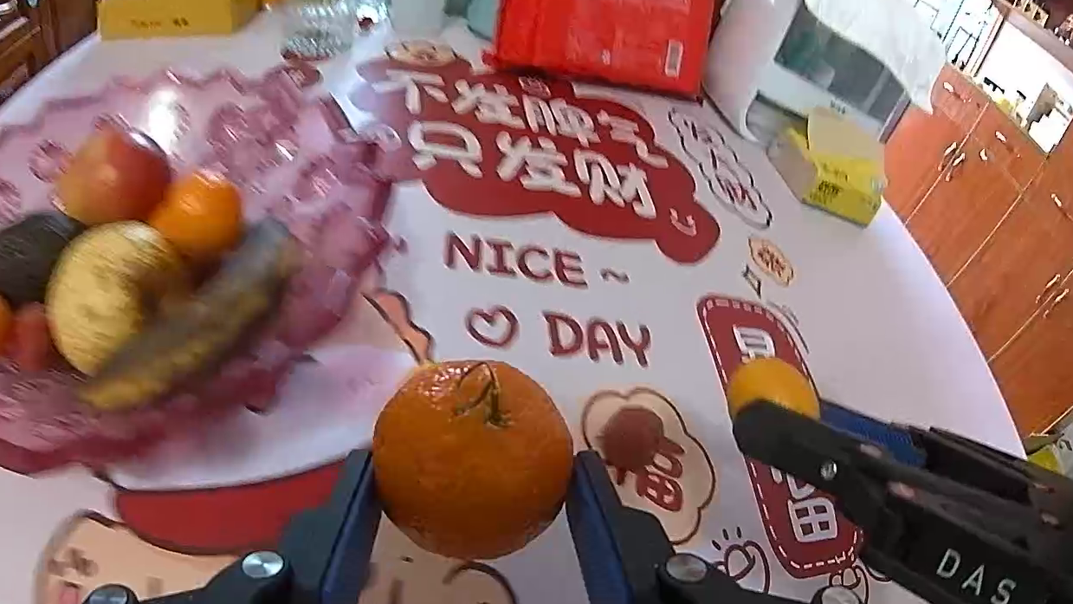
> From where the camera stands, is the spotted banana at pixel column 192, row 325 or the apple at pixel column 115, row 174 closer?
The spotted banana sits closer.
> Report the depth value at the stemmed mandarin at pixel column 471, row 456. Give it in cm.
Its depth is about 9.9 cm.
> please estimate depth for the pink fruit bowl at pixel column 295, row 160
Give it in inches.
11.2 in from the camera.
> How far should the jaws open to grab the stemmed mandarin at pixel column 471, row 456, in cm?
4.2 cm wide.
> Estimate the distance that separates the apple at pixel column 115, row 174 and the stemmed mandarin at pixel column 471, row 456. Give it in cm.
Roughly 25.0 cm.
